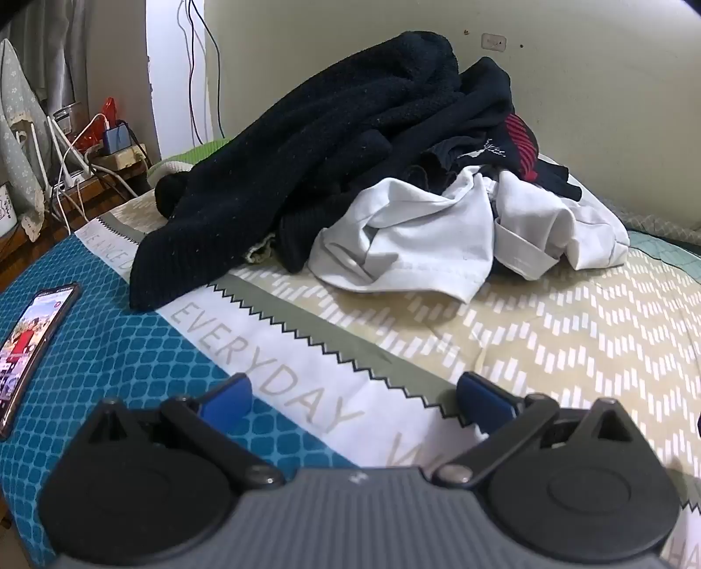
Prompt: Please report the distance between the lens and the crumpled white garment near column 420, row 236. Measure in meters.
Response: About 0.193 meters

Prompt: how far the surface at column 385, row 138 from the big dark knit garment near column 306, row 145
Measure in meters.
Response: About 0.056 meters

Prompt: Give me the depth of the big dark knit garment near column 306, row 145. Measure in meters.
Response: About 0.186 meters

Prompt: Nearer to camera: the surface at column 244, row 468, or the surface at column 377, row 99?
Response: The surface at column 244, row 468

Prompt: Is the surface at column 385, row 138 farther from the camera than the surface at column 246, row 68, or is it the other way around?
Response: The surface at column 246, row 68

Prompt: Can you tell how far the surface at column 525, row 154 is from the camera (meters)?
Response: About 0.234 meters

